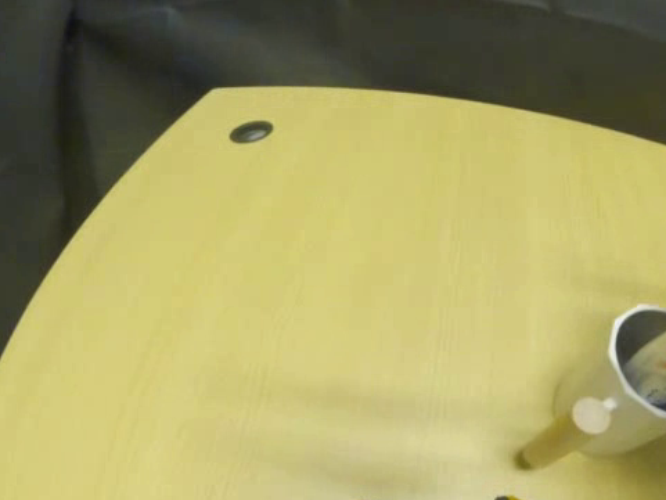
When you look at this photo, can you tell me which of the two, the spot at pixel (663,470) or the spot at pixel (64,388), is positioned farther away from the camera that took it?
The spot at pixel (64,388).
At what distance from the camera does the desktop @ (327,291) appear? I need it in metres. A rough figure will do.
Approximately 0.35 m.
Checking: how far is the spot at pixel (500,287) from my camera right now? I need it in metres. A rough figure will do.
Approximately 0.33 m.
Work out how far the spot at pixel (457,356) is from the camera's viewpoint. I need it in metres. A rough figure will do.
Approximately 0.29 m.
What distance separates the spot at pixel (479,398) from the camera? I need it in metres. A rough figure will do.
Approximately 0.27 m.
